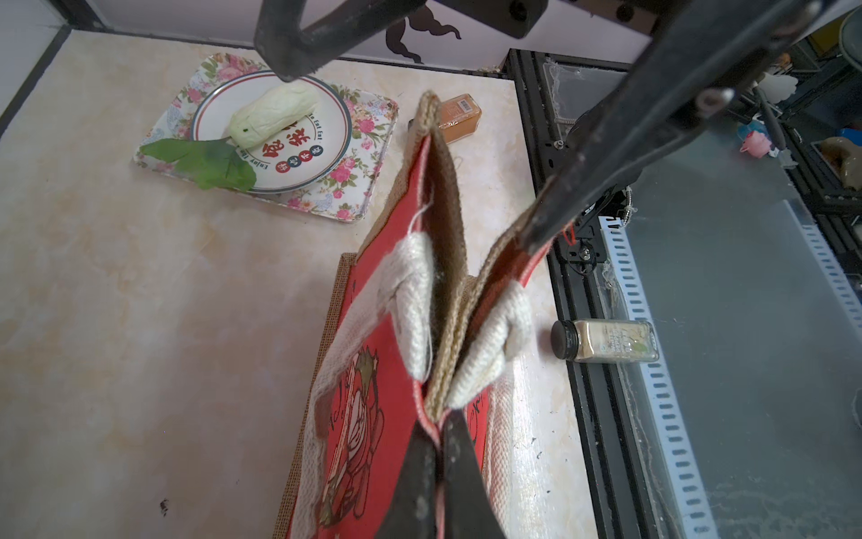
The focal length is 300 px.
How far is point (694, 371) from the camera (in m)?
0.387
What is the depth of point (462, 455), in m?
0.071
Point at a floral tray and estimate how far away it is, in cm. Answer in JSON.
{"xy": [336, 197], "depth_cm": 40.3}
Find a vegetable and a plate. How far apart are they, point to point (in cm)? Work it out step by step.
Vegetable: pixel (288, 102), depth: about 39.6 cm
Plate: pixel (301, 154), depth: about 41.3 cm
Offset in the image plane: about 5.9 cm
Depth offset = 41.3 - 39.6 = 1.7 cm
Total distance = sqrt(offset in the image plane^2 + depth offset^2) = sqrt(5.9^2 + 1.7^2) = 6.1 cm
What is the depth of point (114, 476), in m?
0.271
